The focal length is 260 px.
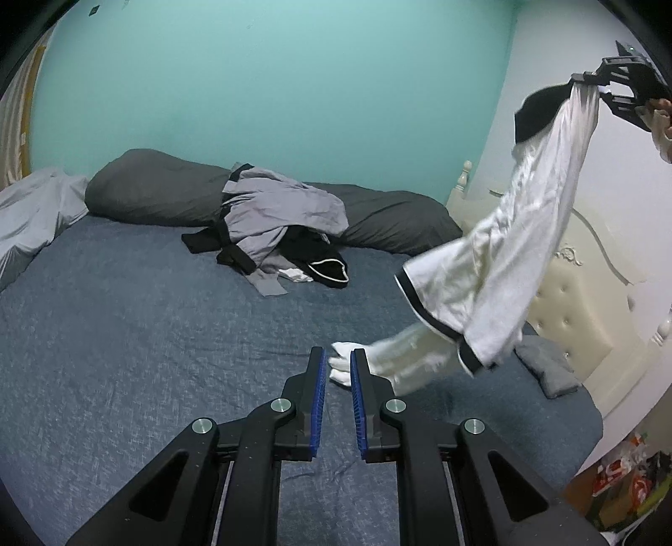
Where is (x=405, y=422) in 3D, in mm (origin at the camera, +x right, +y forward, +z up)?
(22, 72, -44)

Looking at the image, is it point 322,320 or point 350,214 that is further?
point 350,214

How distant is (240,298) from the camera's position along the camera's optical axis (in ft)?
2.153

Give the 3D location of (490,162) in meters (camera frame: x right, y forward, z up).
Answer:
(0.977, 1.285, 0.767)

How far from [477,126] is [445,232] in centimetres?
81.9

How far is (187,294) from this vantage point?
0.598 m

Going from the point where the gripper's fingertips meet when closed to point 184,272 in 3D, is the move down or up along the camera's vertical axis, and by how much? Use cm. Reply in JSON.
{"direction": "up", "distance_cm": 7.1}

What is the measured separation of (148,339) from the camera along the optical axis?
0.439 m

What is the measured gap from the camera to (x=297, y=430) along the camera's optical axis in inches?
2.85

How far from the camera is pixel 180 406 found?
1.175 feet

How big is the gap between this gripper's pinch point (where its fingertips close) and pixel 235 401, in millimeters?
380

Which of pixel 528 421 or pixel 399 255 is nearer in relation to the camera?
pixel 528 421

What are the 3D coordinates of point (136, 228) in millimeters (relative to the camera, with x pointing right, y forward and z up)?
(-743, 744, 210)

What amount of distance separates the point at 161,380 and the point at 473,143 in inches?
74.80

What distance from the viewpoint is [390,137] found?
1.225 meters

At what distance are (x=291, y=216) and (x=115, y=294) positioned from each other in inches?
23.04

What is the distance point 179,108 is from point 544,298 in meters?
1.903

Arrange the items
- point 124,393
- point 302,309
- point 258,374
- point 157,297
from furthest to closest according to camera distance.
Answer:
1. point 302,309
2. point 157,297
3. point 258,374
4. point 124,393

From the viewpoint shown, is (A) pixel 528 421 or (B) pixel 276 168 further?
(B) pixel 276 168

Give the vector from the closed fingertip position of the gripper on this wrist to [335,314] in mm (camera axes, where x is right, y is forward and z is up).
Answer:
(0, 604, -51)

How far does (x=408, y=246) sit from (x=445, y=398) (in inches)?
32.14

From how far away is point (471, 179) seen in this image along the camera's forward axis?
143.9cm

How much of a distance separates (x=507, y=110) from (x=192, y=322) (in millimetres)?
1914

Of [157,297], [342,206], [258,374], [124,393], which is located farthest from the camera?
[342,206]

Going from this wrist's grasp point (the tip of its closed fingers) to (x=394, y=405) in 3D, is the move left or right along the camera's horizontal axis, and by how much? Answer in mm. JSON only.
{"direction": "right", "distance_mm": 20}

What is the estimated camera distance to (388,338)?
0.717 m

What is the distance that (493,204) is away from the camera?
123.5 centimetres
